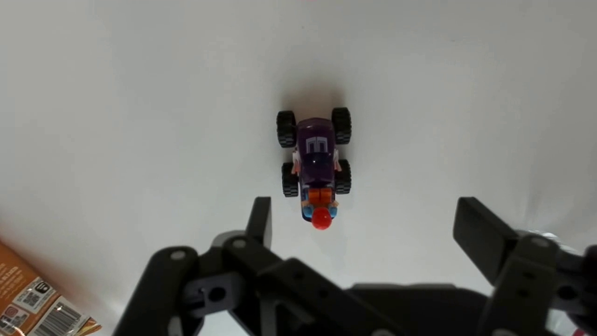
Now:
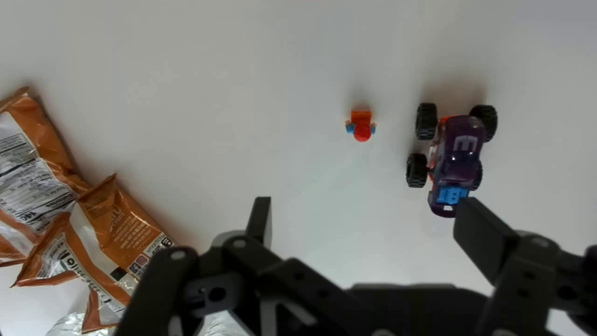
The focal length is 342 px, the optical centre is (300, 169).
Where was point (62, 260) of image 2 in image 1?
out of view
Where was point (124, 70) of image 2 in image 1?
out of view
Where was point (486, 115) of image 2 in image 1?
[338, 116]
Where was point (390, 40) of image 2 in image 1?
[239, 53]
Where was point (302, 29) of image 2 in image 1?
[150, 48]
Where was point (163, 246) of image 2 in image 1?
[37, 292]
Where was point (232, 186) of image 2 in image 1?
[109, 218]
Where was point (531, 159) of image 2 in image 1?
[401, 157]
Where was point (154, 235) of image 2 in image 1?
[27, 282]
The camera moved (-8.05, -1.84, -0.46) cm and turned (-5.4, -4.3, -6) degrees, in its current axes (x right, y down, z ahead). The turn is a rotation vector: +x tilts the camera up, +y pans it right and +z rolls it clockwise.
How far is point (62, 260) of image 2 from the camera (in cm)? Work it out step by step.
In image 1: out of view, so can't triangulate
Estimated depth ≈ 28.4 cm
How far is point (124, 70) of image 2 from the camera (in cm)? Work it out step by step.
In image 1: out of view, so can't triangulate
Estimated depth ≈ 27.4 cm
